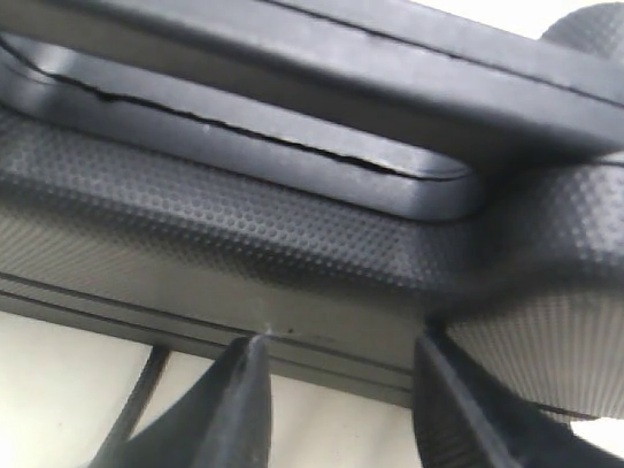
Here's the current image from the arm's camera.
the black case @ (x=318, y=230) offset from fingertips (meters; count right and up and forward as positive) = -0.005, 0.039, -0.002
